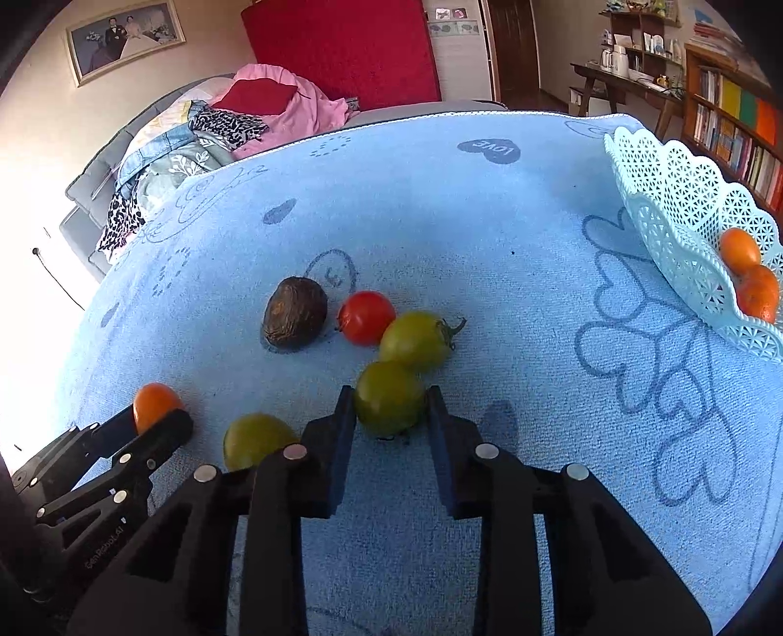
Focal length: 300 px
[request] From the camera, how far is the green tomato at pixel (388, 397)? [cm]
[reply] 10.9 centimeters, roughly.
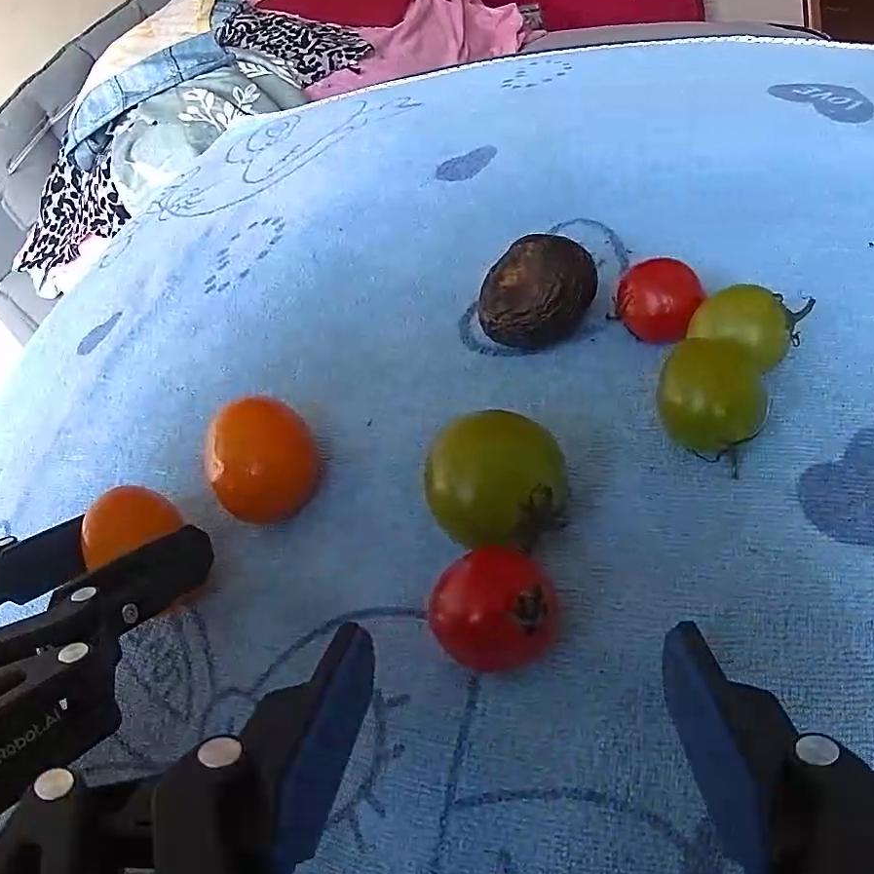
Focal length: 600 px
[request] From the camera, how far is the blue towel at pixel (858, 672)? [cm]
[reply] 11.4 centimeters, roughly.
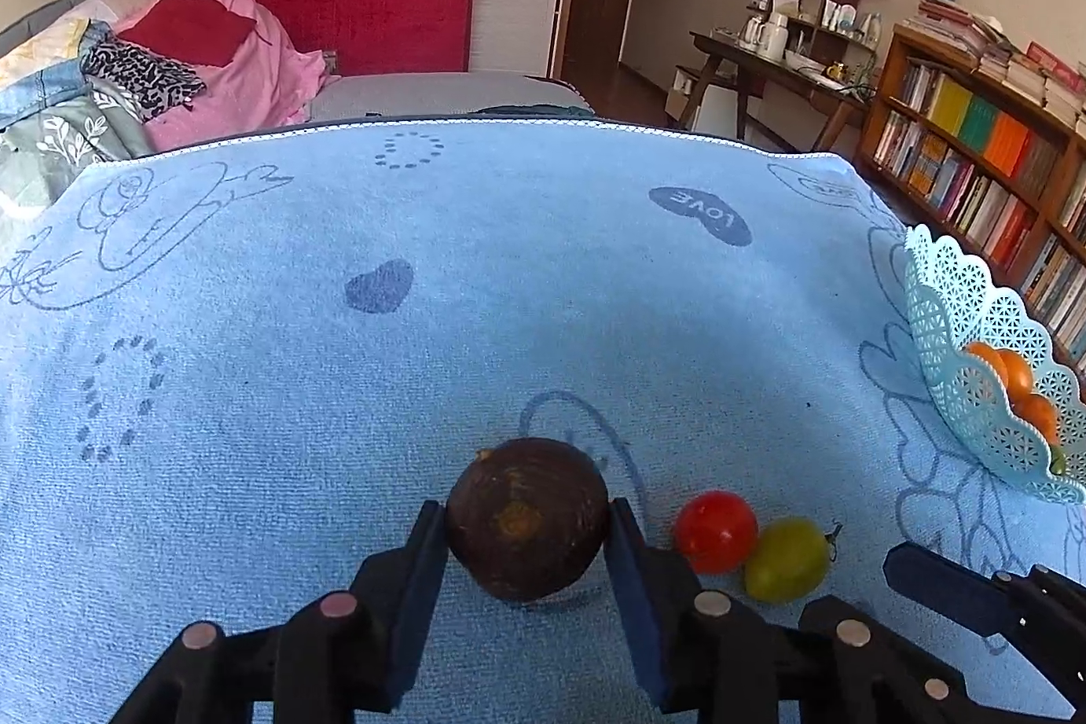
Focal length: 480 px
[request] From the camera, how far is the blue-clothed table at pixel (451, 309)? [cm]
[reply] 20.4 centimeters, roughly.
